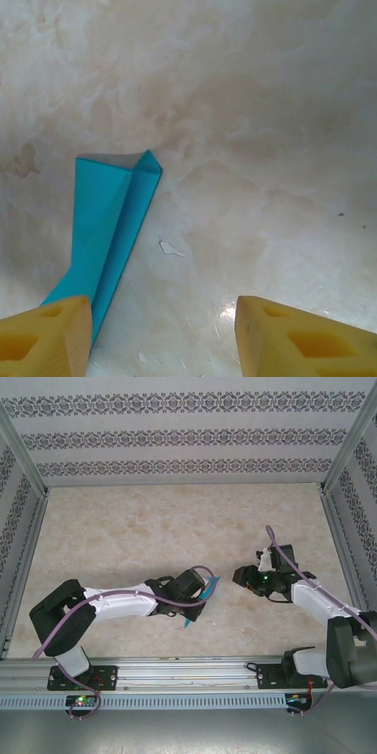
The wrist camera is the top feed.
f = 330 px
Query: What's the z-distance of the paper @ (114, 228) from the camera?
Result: Maybe 7.7 inches.
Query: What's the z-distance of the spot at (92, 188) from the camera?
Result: Maybe 8.2 inches.
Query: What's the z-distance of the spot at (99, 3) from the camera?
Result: Maybe 7.4 inches.
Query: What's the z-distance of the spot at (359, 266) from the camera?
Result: Maybe 4.8 inches.
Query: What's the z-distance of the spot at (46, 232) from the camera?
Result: Maybe 10.0 inches.
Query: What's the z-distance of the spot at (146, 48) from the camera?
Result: Maybe 6.7 inches.
